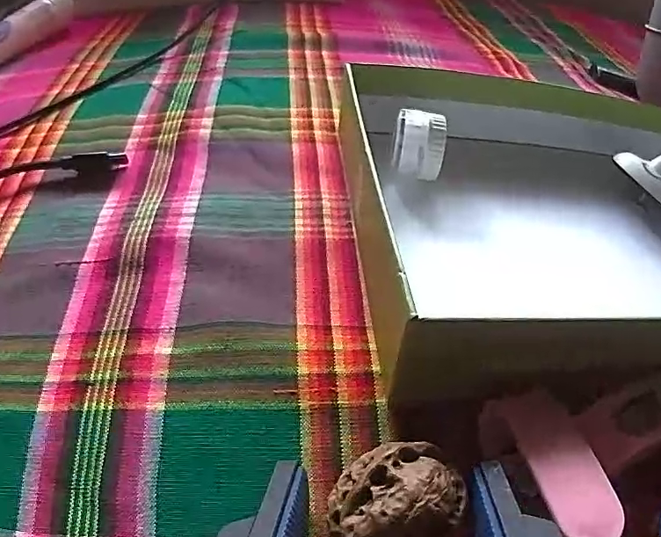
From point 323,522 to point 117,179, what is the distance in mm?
161

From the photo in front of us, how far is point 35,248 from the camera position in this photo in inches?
7.12

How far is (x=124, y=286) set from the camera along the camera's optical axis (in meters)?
0.170

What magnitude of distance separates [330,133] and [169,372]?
0.138 m

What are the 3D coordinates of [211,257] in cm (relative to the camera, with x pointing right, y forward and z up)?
(-4.0, 18.0, 0.4)

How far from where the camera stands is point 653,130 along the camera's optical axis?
0.802 ft

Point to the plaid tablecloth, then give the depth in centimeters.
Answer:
(36,356), 14.7 centimeters

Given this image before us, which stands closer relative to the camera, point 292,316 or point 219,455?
point 219,455

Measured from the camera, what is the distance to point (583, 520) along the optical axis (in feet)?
0.321

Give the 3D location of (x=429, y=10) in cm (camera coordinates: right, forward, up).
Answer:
(7.7, 41.4, 21.8)

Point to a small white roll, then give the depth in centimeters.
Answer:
(420, 142), 20.0 centimeters

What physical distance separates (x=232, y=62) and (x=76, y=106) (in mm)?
93

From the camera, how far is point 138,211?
7.73 inches

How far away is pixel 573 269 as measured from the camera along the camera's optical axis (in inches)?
7.35

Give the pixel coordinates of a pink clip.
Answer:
(563, 488)

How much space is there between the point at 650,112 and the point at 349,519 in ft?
0.818

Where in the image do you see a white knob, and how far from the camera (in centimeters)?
(656, 180), 20.5 centimeters

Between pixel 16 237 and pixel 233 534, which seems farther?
pixel 16 237

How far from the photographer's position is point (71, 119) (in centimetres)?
24.8

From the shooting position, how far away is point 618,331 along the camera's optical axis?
4.82 inches

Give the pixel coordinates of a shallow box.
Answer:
(414, 286)

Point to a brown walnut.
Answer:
(396, 514)

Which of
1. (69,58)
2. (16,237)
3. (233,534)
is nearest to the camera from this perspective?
(233,534)
